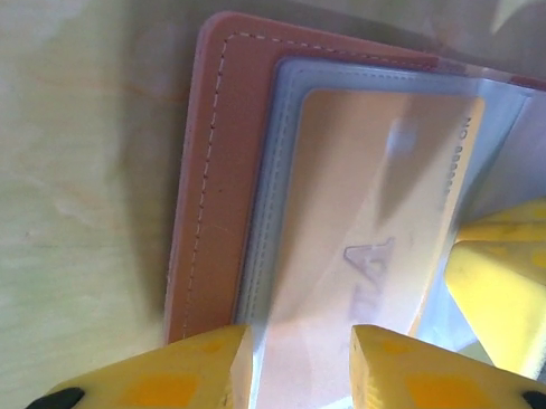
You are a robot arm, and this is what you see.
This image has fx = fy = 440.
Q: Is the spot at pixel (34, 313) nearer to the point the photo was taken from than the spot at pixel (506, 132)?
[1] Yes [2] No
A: [1] Yes
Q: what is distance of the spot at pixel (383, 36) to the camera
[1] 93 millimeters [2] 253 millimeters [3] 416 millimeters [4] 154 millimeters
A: [1] 93 millimeters
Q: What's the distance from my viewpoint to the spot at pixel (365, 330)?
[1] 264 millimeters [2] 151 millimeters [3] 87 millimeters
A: [3] 87 millimeters
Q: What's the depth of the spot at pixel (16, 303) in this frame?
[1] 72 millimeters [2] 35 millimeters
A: [1] 72 millimeters
